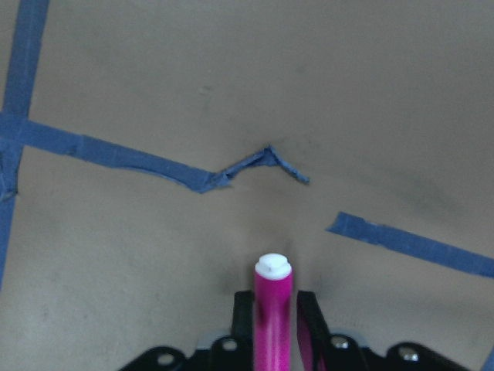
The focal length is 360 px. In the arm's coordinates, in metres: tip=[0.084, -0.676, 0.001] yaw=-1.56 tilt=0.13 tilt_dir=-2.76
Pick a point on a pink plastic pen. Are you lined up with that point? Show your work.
Pink plastic pen: at (274, 340)
Where the gripper would land: (275, 317)
Error right in the picture ≈ -0.002 m
Error up in the picture ≈ -0.002 m
Picture right, in the arm's axes = (cos(yaw), sin(yaw)) = (cos(-1.56), sin(-1.56)) = (0.011, -1.000)
Picture up, in the arm's axes = (-sin(yaw), cos(yaw)) = (1.000, 0.011)
Move = error right · picture right + error up · picture up = -0.002 · (0.011, -1.000) + (-0.002) · (1.000, 0.011) = (-0.002, 0.002) m
Target = tip + move = (0.084, -0.676) + (-0.002, 0.002) = (0.082, -0.674) m
Distance to move = √((-0.002)² + 0.002²) = 0.003 m
Lined up (within 0.02 m)? 0.003 < 0.02, so yes
